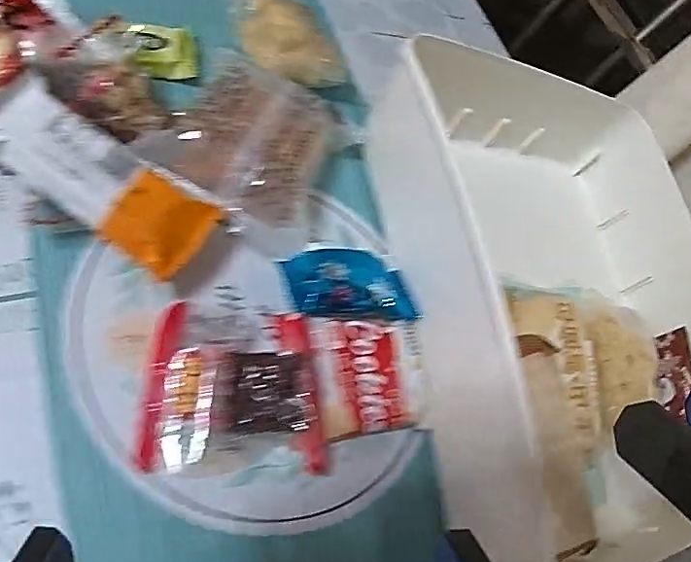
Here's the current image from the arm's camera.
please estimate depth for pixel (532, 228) 17.6 in
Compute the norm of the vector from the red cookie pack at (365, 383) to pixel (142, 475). 4.8 in
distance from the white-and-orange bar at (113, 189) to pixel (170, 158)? 1.8 in
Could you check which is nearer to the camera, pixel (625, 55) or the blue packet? the blue packet
